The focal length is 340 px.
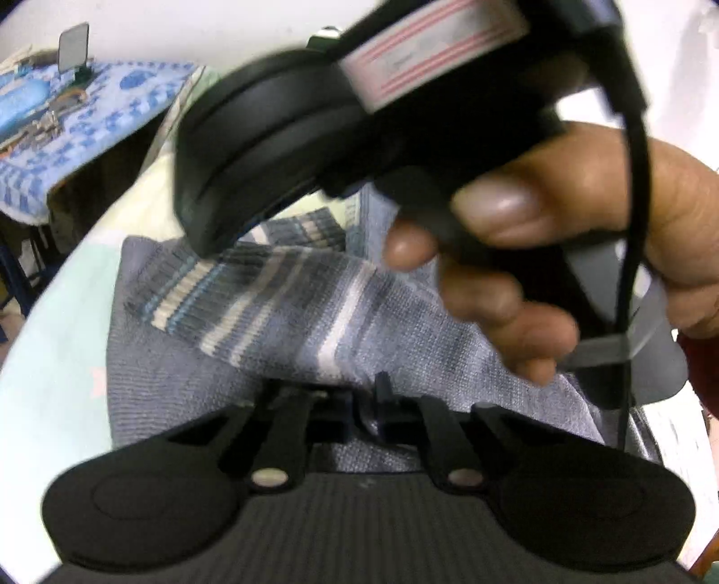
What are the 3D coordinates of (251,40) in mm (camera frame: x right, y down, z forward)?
(-230, -502, 476)

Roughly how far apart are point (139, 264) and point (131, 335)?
0.04m

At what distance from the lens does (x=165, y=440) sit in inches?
2.61

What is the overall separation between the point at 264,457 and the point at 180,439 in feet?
0.08

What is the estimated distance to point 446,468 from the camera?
0.206ft

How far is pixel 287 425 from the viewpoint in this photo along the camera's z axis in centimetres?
8.1

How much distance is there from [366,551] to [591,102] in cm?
81.5

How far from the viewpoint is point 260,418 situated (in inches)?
3.36

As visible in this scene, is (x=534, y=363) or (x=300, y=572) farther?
(x=534, y=363)

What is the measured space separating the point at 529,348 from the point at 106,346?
17.9 centimetres

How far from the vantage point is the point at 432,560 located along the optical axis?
4.0cm

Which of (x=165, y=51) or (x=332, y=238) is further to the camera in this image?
(x=165, y=51)

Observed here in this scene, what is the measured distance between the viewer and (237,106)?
0.135ft

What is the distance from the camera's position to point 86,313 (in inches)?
5.54

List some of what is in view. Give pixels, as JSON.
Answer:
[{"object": "blue-grey knit garment", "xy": [279, 305]}, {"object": "pale bedsheet", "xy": [59, 323]}]

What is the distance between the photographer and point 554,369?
0.276 feet

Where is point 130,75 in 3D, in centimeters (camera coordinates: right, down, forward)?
(-40.1, -37.4, 35.4)

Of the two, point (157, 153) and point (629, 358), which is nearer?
point (629, 358)
